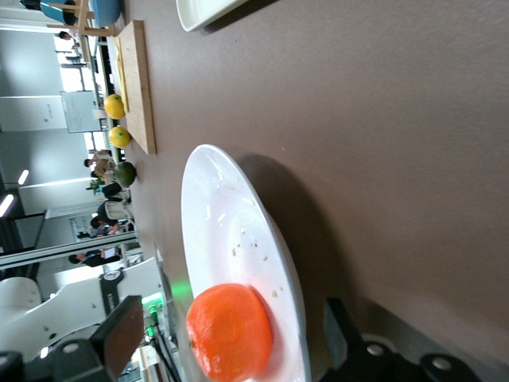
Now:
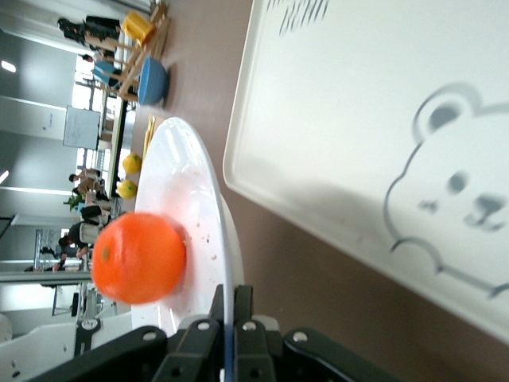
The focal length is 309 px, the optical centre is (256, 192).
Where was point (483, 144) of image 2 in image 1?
out of view
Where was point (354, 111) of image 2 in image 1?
out of view
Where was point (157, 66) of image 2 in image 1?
out of view
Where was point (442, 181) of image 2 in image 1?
out of view
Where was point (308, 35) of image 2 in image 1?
out of view
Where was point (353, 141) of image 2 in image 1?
out of view
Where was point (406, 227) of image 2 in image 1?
out of view
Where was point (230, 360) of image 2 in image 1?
on the gripper
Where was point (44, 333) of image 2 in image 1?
[69, 291]
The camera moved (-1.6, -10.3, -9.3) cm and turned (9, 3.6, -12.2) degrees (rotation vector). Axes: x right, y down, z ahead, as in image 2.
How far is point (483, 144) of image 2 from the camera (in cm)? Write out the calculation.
In image 1: out of view, so can't triangulate
Depth ≈ 15.0 cm
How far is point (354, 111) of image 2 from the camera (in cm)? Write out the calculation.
In image 1: out of view, so can't triangulate
Depth ≈ 22.7 cm
